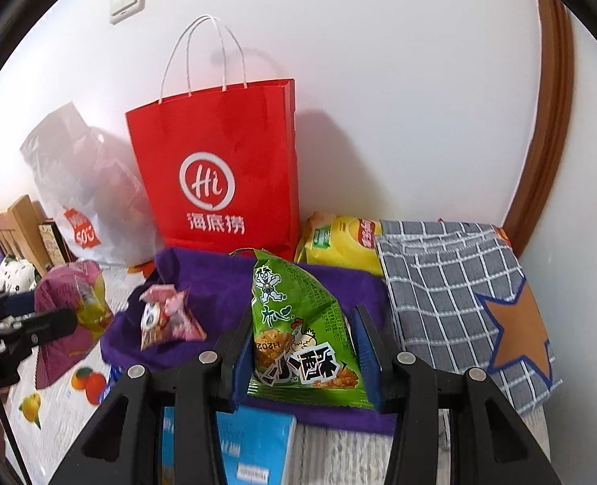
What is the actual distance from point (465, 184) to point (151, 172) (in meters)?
0.538

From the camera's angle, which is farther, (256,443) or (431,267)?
(431,267)

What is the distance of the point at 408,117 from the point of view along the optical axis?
33.2 cm

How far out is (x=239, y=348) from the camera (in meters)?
0.083

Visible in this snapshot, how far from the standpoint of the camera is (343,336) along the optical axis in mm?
97

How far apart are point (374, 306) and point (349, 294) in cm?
4.2

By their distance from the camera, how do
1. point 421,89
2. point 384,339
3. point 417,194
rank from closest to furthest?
1. point 384,339
2. point 421,89
3. point 417,194

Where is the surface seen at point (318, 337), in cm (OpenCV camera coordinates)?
(0.8, 3.8, 9.5)

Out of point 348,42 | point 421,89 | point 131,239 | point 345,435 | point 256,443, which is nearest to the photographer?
point 256,443

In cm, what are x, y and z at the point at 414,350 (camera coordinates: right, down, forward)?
(12.3, 11.5, 22.4)

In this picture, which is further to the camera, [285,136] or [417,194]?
[417,194]

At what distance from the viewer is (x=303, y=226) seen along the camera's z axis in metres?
0.451

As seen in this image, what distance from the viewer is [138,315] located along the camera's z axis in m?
0.286

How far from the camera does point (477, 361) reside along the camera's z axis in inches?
8.81

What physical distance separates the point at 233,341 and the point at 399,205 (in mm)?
418

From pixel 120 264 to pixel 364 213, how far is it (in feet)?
1.557

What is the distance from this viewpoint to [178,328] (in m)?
0.271

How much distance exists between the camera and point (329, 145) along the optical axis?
37.9 cm

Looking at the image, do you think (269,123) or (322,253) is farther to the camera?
(322,253)

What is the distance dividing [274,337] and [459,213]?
48.0cm

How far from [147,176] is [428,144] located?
448 mm

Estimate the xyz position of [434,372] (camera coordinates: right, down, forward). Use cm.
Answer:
(4.5, 4.3, 6.4)

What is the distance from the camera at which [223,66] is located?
0.996ft
